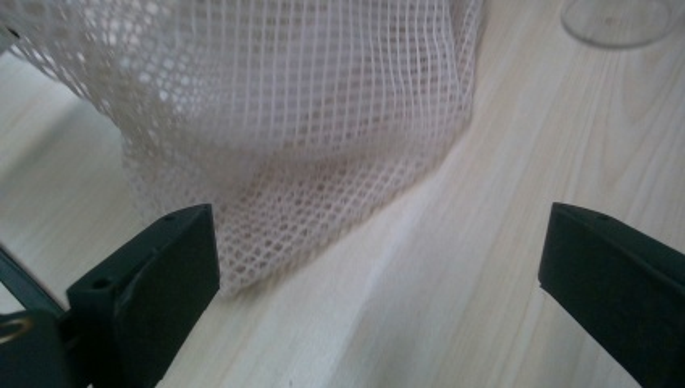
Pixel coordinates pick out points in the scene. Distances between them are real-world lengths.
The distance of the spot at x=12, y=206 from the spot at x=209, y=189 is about 177 millimeters.
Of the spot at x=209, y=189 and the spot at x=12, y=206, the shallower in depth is the spot at x=209, y=189.
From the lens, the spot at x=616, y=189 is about 163 millimeters away.
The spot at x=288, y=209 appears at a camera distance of 185 millimeters.
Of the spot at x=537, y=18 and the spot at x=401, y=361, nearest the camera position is the spot at x=401, y=361.
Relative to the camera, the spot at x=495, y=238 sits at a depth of 165 millimeters.
